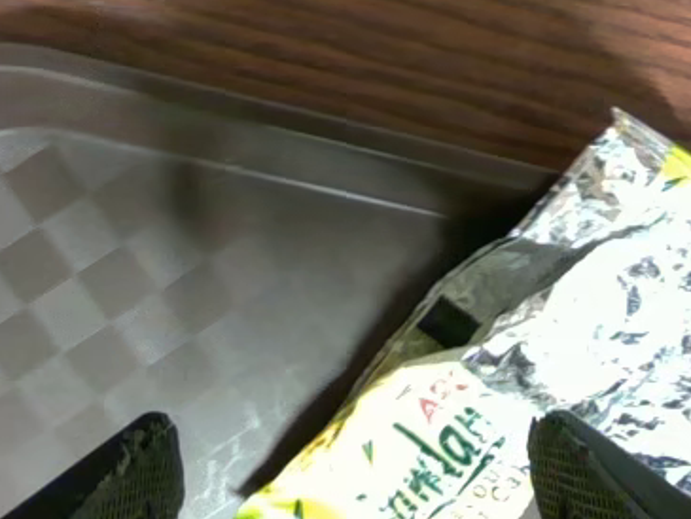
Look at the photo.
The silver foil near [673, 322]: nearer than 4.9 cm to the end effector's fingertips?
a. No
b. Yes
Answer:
a.
